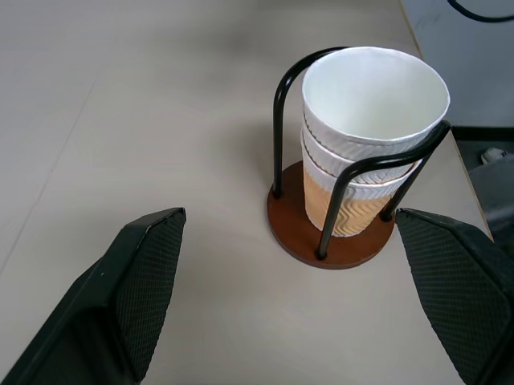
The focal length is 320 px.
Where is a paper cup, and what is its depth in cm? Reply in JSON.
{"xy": [373, 100], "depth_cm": 20.0}
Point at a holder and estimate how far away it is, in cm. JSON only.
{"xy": [295, 233], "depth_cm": 25.5}
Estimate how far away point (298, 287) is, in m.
0.238
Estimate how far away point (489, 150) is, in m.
1.155
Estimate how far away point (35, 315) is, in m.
0.239
